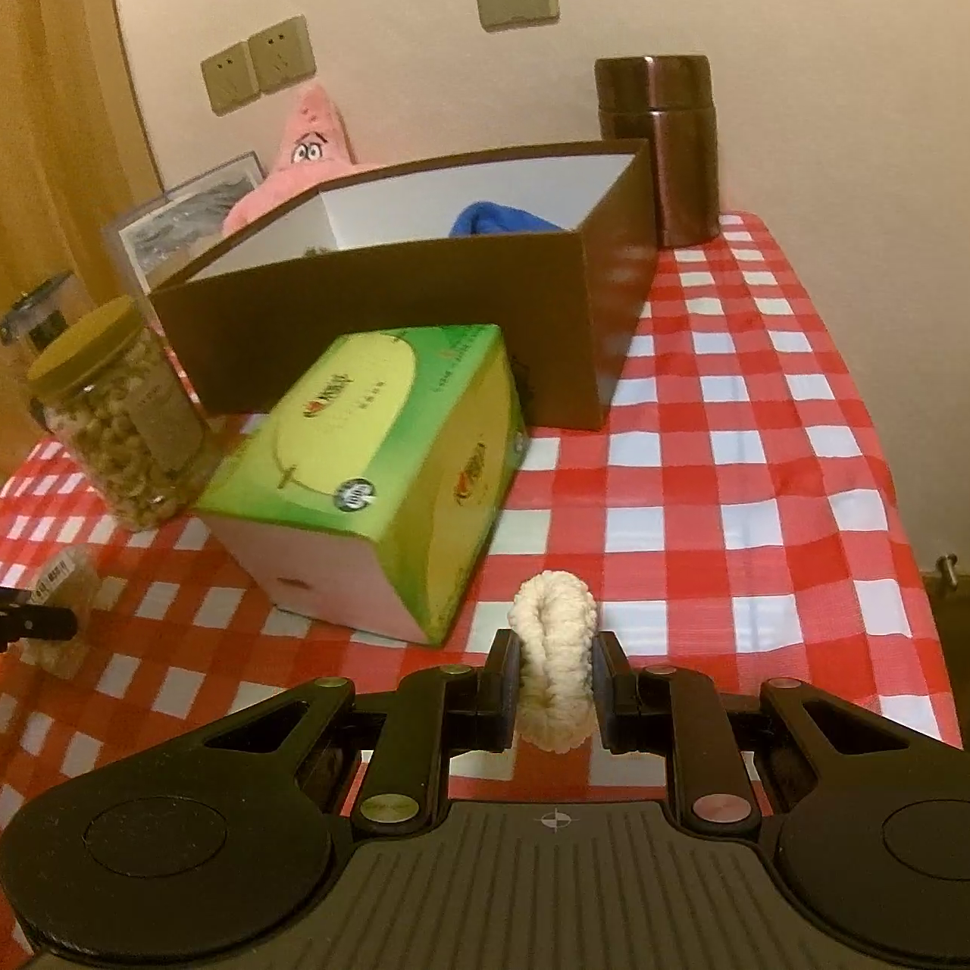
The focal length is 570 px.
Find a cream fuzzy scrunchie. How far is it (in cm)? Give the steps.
Position in the image: (554, 615)
Opposite edges: (552, 571), (552, 751)
Span in the image = 751 - 571 = 180 px
True span ~ 5.0 cm
Distance from the camera = focal length * true span / span in the image = 570 * 5.0 / 180 = 15.8 cm
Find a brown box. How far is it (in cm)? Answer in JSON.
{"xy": [360, 253], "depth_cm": 26.6}
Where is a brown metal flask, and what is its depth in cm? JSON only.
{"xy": [659, 99], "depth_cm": 40.0}
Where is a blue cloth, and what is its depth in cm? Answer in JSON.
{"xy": [478, 219], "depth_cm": 39.0}
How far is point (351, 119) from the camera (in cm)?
53.6
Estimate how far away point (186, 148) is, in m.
0.551
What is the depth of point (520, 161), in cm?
43.0
